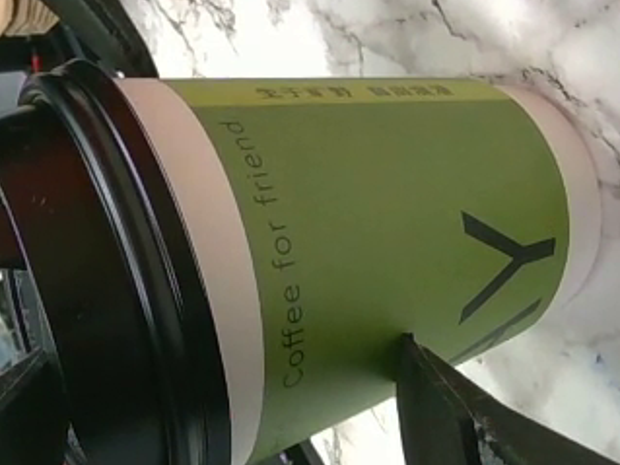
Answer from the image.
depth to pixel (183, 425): 5 inches
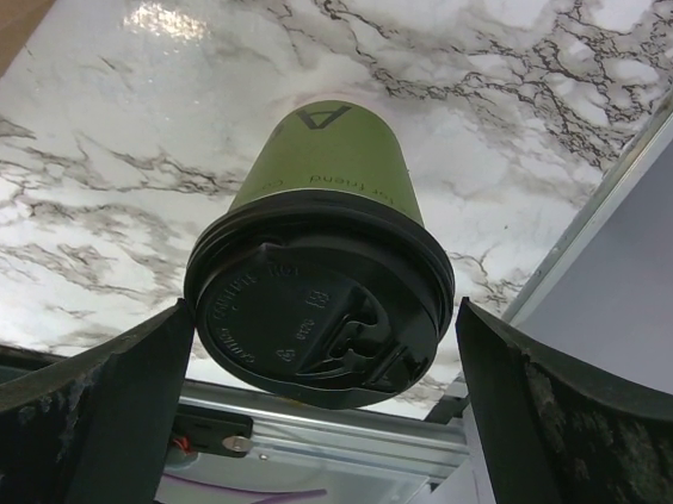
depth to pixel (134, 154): 10 inches
